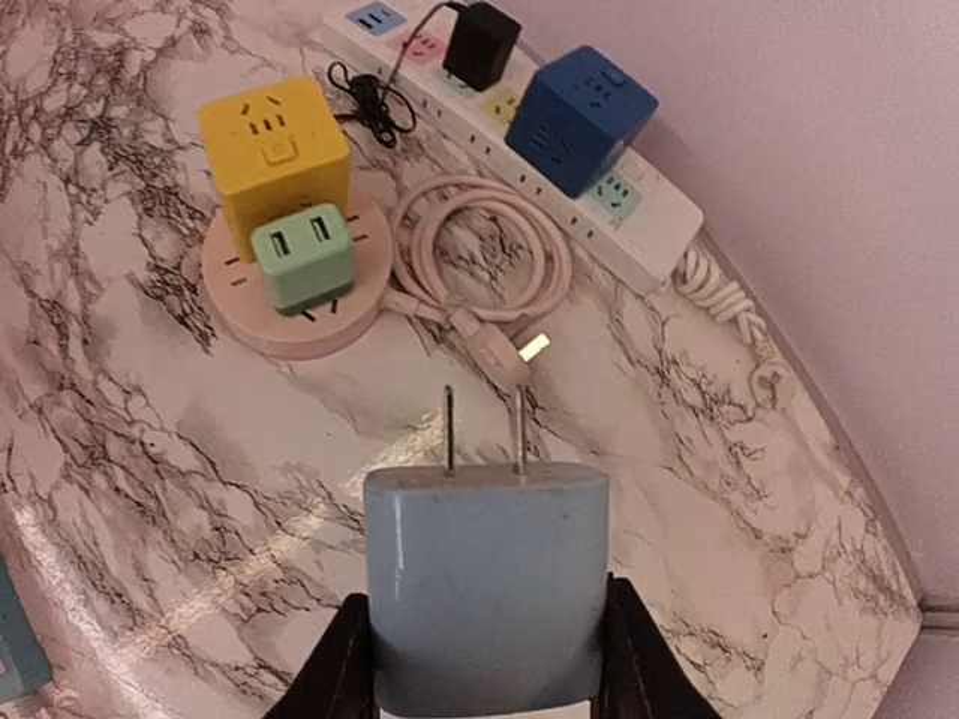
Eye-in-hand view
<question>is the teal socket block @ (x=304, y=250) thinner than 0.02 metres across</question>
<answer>no</answer>
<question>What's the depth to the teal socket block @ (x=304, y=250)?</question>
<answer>Looks like 20.1 centimetres.</answer>
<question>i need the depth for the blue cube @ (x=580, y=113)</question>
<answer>The camera is 24.5 centimetres from the blue cube @ (x=580, y=113).</answer>
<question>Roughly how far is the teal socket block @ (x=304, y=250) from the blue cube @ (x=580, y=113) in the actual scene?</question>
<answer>That's roughly 15.7 centimetres.</answer>
